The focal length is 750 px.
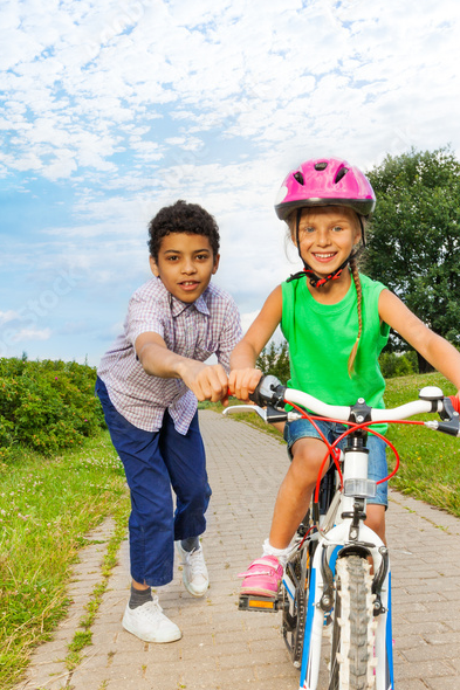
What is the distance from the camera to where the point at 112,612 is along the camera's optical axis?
4.59m

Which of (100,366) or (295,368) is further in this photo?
(100,366)

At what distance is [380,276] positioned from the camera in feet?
116

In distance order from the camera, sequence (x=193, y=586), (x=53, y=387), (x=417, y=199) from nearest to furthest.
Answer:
(x=193, y=586) → (x=53, y=387) → (x=417, y=199)

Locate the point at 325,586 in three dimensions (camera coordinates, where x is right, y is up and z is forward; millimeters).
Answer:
(298, -751, 2275)

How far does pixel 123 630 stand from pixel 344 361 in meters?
2.31

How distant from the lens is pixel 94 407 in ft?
55.3

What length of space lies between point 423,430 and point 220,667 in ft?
26.4

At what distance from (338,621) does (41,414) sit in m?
10.8

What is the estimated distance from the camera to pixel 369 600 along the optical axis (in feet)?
6.72

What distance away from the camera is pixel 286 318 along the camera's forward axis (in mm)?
3034

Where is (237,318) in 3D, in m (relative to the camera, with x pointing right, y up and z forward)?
(0.04, 0.14, 4.04)

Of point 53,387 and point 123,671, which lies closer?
point 123,671

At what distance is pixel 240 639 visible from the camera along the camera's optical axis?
404cm

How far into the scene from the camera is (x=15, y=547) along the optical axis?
16.9 feet

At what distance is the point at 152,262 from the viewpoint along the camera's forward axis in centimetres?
390

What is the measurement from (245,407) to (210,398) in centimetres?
19

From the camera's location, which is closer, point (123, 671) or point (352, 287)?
point (352, 287)

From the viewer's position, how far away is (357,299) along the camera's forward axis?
294 centimetres

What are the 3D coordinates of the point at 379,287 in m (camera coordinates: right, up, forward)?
(0.60, 0.23, 3.00)

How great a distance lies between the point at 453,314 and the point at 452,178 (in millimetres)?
7826

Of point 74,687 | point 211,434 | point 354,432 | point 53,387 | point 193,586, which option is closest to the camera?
point 354,432

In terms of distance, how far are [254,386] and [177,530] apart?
260 centimetres
